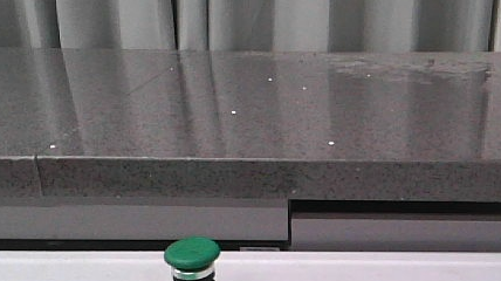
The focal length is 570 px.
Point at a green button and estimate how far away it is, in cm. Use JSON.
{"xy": [190, 254], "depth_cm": 40.0}
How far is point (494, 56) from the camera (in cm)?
104.3
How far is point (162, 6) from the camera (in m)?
1.067
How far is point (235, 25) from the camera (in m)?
1.098
